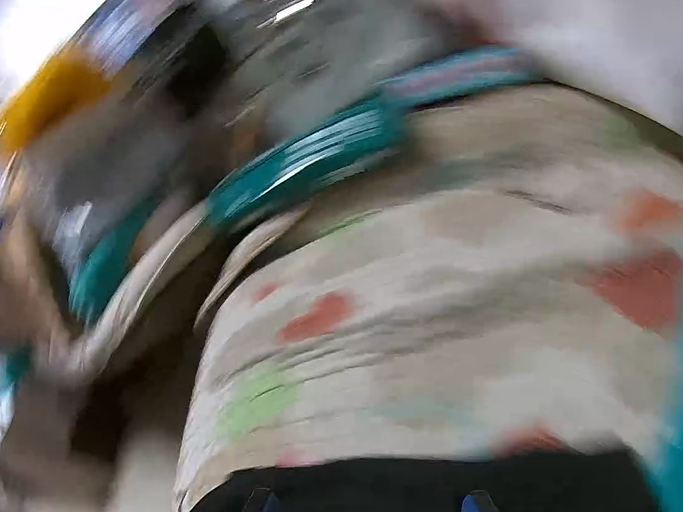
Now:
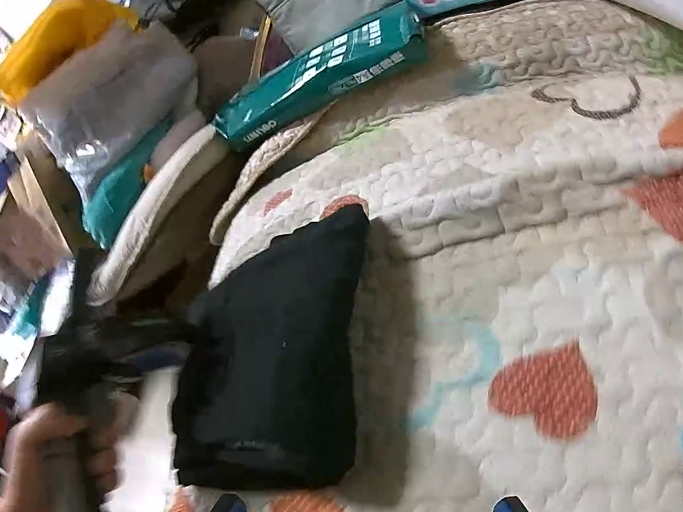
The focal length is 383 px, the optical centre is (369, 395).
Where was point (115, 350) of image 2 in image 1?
moved
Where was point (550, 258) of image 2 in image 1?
[524, 349]
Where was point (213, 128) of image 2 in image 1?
[203, 212]
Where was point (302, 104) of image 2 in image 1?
[290, 194]
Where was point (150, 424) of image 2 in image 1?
[126, 500]
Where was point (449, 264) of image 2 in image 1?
[430, 357]
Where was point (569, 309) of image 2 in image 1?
[541, 395]
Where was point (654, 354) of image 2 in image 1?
[617, 426]
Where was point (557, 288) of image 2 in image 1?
[530, 375]
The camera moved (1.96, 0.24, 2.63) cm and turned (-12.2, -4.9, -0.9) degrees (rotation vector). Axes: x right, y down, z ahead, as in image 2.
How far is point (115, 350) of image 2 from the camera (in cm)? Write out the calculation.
Match in image 1: it moved, so can't triangulate
Depth by eye ≈ 22.1 cm
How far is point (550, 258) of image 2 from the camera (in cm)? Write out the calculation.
Match in image 1: (524, 349)
Lens distortion: too large to triangulate
Depth by eye ≈ 22.1 cm
